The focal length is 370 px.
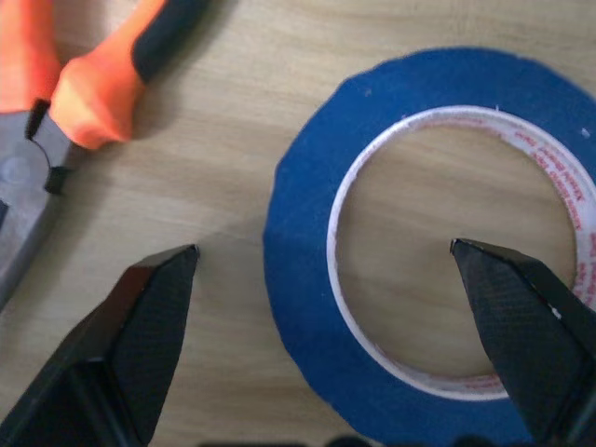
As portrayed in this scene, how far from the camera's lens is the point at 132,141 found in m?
0.107

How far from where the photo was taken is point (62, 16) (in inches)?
4.09

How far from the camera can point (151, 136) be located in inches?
4.23

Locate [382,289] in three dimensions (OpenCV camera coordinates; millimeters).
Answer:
(26, 19, 109)

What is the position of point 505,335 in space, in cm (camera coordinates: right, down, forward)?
(4.6, 2.4, 7.9)

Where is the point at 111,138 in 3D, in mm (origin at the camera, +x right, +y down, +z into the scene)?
(-50, -24, 101)

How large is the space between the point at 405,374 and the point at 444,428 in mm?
19

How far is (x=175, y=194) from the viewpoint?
0.108 m

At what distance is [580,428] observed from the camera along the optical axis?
0.067 metres

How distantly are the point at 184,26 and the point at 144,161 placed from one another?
0.129ft

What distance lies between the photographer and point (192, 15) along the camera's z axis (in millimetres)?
101

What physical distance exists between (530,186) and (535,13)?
0.181 feet

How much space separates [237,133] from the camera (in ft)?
0.359

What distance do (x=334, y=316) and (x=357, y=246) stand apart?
0.022 meters

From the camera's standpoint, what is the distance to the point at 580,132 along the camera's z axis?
0.108m

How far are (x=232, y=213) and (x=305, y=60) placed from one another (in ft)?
0.169

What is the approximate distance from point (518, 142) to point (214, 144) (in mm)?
93

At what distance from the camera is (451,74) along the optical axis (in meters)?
0.108
